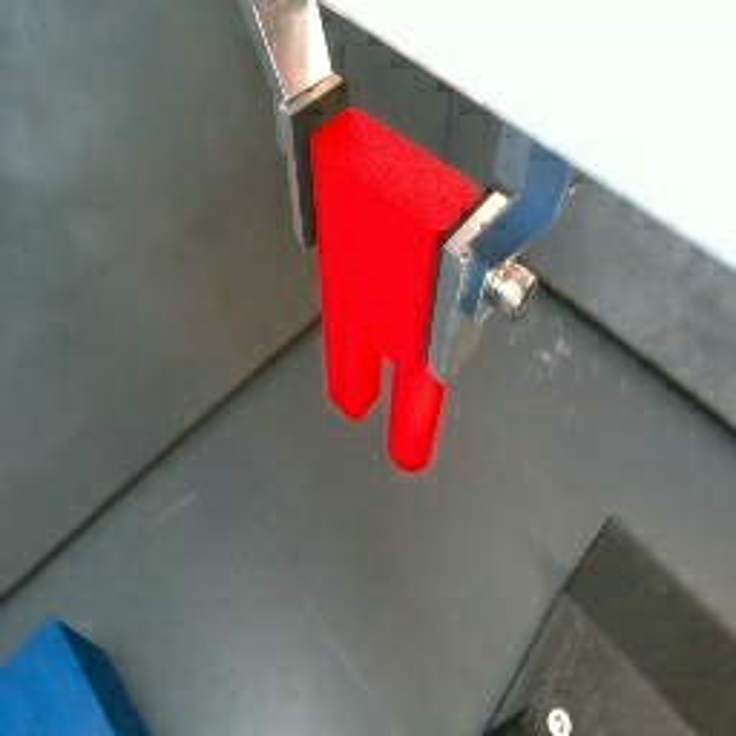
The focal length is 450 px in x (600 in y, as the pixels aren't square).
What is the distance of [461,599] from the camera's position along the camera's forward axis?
0.247 m

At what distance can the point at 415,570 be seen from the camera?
25.4cm

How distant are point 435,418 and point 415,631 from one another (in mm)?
115

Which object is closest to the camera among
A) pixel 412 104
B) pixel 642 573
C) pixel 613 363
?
pixel 642 573

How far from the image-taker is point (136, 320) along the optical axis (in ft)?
0.877

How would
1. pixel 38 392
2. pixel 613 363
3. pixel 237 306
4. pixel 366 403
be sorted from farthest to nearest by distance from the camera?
pixel 613 363
pixel 237 306
pixel 38 392
pixel 366 403

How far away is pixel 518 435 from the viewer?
0.969ft

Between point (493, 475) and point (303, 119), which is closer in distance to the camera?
point (303, 119)

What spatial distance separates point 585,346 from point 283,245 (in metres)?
0.227

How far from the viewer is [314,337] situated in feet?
1.089

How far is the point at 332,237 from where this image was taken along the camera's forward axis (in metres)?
0.143

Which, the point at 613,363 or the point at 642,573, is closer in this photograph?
the point at 642,573

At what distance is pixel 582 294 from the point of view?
33.4 centimetres

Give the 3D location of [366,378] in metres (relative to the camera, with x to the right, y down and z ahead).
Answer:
(0.003, 0.003, 0.184)

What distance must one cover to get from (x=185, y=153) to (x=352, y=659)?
243 mm

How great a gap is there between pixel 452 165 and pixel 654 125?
34.6 centimetres

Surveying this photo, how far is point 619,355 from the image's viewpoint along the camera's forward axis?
0.327m

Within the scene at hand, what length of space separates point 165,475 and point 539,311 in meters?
0.281

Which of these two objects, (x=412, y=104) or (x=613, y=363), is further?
(x=412, y=104)

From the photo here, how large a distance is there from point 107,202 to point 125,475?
4.76 inches

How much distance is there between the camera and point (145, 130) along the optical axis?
0.874ft

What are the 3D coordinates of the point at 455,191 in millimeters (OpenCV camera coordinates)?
(26, -36, 121)

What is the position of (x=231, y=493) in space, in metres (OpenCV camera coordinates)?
(-0.079, 0.058, 0.275)
